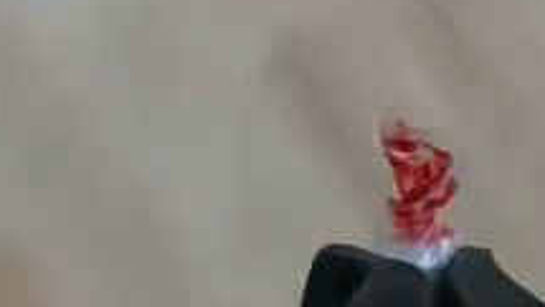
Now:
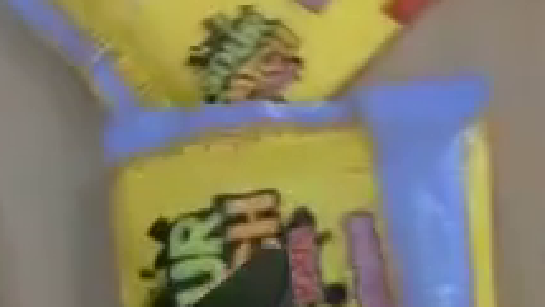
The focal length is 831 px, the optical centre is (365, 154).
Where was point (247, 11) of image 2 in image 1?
out of view
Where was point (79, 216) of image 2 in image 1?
out of view
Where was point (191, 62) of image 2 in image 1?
out of view
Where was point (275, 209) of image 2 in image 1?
out of view
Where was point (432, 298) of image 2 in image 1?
out of view
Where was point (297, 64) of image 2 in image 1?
out of view
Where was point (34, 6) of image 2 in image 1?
out of view
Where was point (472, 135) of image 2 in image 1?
out of view
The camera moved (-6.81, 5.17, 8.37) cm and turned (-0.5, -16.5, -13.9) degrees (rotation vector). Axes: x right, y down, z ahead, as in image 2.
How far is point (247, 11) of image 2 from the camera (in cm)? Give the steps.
Match in image 1: out of view, so can't triangulate
Depth by eye ≈ 16.7 cm
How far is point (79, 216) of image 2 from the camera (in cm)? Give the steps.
Match in image 1: out of view, so can't triangulate
Depth by eye ≈ 17.9 cm
